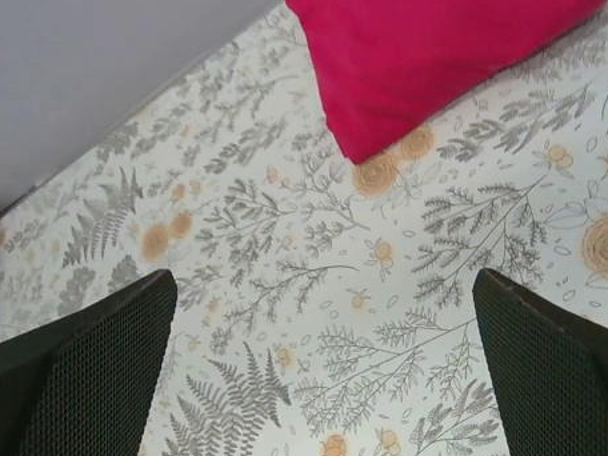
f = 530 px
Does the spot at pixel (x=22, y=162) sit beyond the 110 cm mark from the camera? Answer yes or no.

no

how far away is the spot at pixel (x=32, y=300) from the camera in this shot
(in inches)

about 26.5 in

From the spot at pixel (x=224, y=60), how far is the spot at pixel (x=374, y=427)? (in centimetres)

about 40.0 cm

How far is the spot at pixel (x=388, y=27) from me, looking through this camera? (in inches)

about 14.9 in

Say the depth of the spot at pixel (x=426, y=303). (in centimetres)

about 36.2 cm

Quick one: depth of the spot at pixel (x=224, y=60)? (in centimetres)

about 56.5 cm

